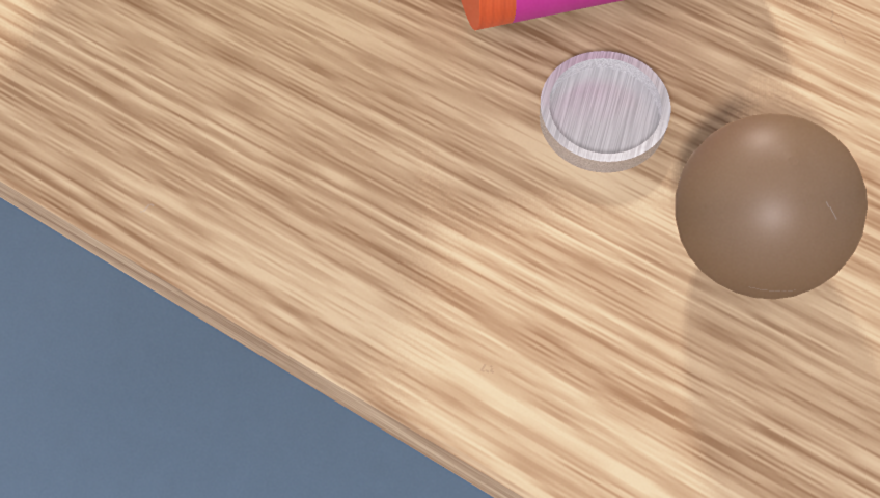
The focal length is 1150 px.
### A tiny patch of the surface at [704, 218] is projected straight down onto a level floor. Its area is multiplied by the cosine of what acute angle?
around 63 deg

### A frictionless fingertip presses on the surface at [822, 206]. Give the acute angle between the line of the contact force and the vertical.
around 35 deg

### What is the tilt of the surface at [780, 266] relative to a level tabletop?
around 63 deg

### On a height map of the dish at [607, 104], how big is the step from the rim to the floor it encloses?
around 0.7 cm

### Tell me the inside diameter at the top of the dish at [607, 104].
around 4.5 cm

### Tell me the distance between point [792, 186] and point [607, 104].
around 10.8 cm

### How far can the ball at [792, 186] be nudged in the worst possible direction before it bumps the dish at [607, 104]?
around 2.5 cm

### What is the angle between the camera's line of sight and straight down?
around 25 deg

